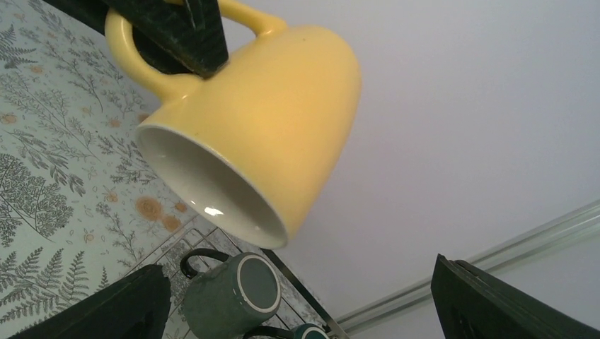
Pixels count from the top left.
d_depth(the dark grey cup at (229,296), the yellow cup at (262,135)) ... 22.7 cm
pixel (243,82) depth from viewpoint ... 11.5 cm
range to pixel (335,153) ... 13.7 cm
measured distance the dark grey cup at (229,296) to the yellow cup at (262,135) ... 28.0 cm
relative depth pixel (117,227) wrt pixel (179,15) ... 27.8 cm
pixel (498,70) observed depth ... 41.8 cm
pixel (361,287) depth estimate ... 60.1 cm
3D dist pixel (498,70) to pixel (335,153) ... 40.4 cm
